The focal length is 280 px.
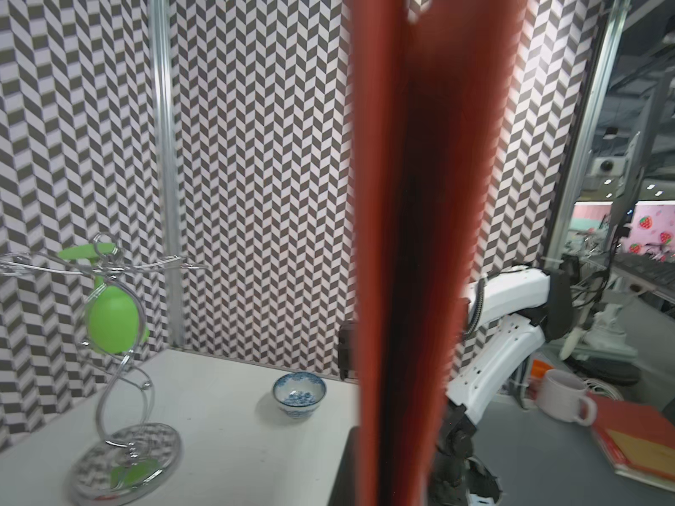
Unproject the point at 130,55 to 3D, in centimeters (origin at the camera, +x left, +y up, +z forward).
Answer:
(45.4, 40.7, 68.6)

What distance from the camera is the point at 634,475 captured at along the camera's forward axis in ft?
1.616

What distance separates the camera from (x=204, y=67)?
0.757m

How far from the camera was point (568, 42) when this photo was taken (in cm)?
61.5

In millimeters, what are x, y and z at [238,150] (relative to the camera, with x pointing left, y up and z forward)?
(255, 248, 779)

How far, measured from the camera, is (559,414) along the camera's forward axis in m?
0.639

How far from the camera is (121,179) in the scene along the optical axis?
692 mm

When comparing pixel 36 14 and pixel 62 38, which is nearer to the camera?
pixel 36 14

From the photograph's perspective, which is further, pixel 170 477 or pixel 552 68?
pixel 552 68

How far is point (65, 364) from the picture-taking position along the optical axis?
59.9cm

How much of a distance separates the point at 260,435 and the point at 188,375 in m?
0.278

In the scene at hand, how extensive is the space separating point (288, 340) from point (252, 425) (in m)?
0.284

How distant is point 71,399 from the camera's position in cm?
61.3

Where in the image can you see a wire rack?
[131, 453]

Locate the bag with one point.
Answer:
(404, 262)

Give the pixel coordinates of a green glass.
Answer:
(114, 325)

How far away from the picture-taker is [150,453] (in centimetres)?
48.5

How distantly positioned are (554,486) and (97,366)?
0.984m

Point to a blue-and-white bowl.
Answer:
[300,396]

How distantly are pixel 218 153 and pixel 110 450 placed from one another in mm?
643

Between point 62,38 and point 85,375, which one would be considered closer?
point 62,38
